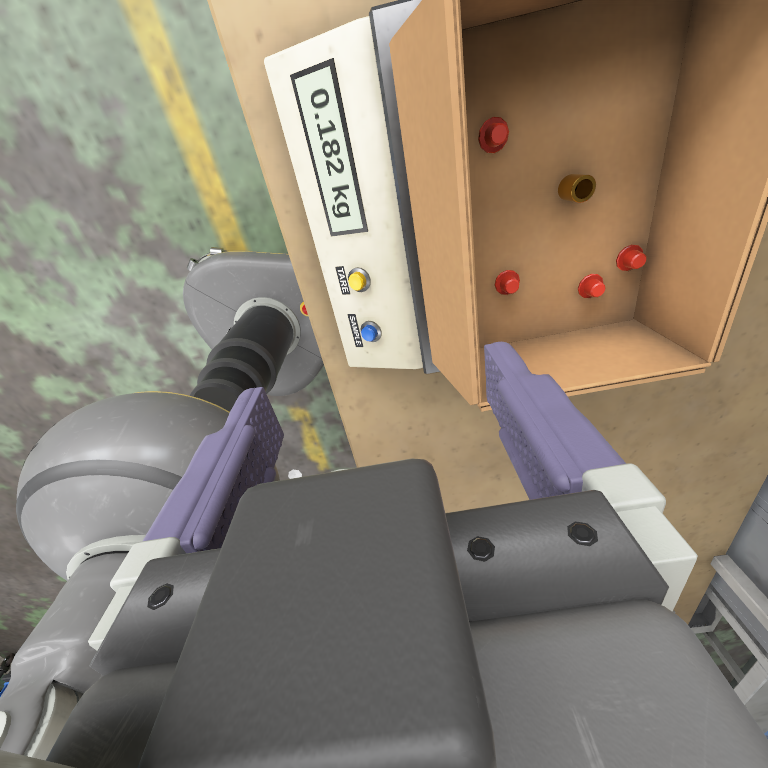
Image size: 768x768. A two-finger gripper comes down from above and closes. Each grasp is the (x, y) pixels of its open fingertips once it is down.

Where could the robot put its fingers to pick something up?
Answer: [[487, 85], [497, 179]]

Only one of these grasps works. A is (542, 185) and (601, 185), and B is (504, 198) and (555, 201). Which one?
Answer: A

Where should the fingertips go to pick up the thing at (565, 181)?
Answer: [[540, 188], [602, 186]]

